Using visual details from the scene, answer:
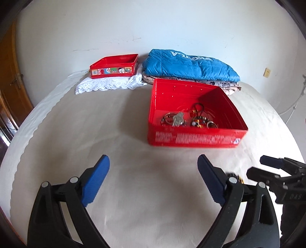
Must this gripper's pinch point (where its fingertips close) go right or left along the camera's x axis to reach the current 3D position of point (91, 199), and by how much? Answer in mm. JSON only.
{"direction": "left", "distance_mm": 46}

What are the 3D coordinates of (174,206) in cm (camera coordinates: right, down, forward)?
(3.7, 14.5, 17.1)

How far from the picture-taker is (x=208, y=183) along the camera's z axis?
8.5 centimetres

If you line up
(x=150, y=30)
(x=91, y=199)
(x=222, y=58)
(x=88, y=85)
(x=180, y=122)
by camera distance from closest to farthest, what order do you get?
1. (x=91, y=199)
2. (x=180, y=122)
3. (x=88, y=85)
4. (x=150, y=30)
5. (x=222, y=58)

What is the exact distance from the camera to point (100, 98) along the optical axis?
403mm

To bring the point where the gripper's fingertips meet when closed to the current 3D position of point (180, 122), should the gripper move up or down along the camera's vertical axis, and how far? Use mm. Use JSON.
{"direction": "up", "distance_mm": 41}

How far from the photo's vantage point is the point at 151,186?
199mm

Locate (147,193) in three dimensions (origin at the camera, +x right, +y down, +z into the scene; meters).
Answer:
(-0.011, 0.125, 0.189)

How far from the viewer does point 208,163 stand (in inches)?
3.61

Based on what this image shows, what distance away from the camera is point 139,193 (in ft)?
0.62

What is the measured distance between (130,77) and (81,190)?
50.6cm

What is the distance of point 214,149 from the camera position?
262mm

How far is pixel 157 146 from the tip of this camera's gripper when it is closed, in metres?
0.14

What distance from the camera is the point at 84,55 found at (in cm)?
60.9

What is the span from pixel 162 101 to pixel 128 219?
35.6 cm

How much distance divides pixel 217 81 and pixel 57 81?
116.8 centimetres

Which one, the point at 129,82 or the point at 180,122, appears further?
the point at 129,82

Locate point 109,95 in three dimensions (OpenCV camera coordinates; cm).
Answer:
(-17.0, -11.3, 41.7)

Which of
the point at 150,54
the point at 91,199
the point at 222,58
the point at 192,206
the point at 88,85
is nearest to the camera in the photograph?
the point at 91,199

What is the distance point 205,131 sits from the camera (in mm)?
223

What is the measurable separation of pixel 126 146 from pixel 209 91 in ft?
1.16

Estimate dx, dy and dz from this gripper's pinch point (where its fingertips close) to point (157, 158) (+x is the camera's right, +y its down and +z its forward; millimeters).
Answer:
(8, 35, 114)

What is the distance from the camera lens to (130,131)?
29.3 centimetres

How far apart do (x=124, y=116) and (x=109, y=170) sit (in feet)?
0.54

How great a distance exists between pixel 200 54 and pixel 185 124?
596mm

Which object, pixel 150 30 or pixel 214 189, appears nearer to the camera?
pixel 214 189
